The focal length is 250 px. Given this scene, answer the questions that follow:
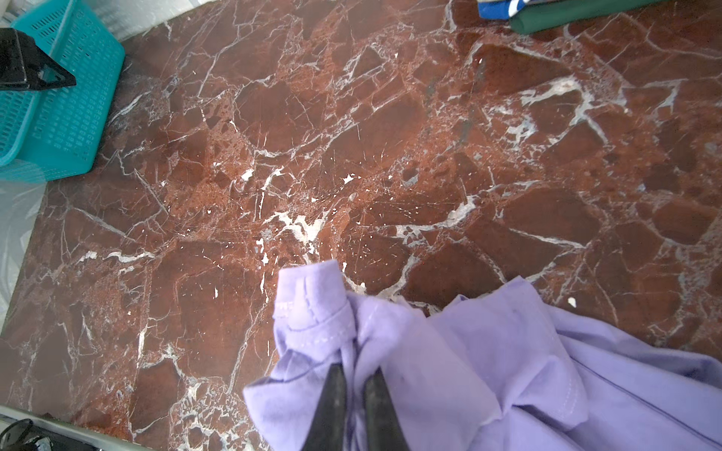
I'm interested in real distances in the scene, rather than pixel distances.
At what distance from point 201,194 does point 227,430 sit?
11.60 inches

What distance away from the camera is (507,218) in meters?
0.245

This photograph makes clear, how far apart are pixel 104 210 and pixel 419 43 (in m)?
0.583

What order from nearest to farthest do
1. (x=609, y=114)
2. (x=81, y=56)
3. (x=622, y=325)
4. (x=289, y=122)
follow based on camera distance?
(x=622, y=325)
(x=609, y=114)
(x=289, y=122)
(x=81, y=56)

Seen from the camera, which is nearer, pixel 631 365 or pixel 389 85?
pixel 631 365

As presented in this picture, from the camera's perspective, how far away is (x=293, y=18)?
408 mm

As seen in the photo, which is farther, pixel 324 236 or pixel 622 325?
pixel 324 236

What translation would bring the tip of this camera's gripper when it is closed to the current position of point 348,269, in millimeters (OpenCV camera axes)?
(-4, -6, 191)

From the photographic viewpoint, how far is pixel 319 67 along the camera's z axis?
0.367 m

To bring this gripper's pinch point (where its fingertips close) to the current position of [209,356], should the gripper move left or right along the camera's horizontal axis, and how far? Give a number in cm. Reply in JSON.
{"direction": "left", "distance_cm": 17.8}

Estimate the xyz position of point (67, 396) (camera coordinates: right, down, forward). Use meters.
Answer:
(-0.435, 0.242, 0.387)

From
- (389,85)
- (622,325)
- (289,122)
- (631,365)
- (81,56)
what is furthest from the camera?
(81,56)

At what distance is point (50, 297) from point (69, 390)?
0.173m

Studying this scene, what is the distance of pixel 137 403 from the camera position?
34.0 centimetres

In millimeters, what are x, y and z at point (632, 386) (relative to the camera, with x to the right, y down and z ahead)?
(187, 100, 169)

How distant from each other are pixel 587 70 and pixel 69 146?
75.4cm

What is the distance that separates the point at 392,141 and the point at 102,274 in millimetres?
510

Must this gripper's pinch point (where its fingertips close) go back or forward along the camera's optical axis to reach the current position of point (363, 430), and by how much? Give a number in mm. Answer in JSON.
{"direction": "back", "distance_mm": 18}

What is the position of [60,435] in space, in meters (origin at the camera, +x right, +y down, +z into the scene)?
(-0.423, 0.282, 0.366)

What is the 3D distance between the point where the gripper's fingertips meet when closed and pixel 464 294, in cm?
18.3

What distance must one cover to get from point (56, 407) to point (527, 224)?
0.691m

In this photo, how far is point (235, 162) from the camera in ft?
1.240

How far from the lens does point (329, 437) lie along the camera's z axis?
0.061 metres

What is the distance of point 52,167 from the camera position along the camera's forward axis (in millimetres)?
432

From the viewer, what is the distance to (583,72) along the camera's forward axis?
25.2 cm

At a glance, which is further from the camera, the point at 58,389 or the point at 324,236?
the point at 58,389

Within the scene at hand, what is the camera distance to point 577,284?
216 millimetres
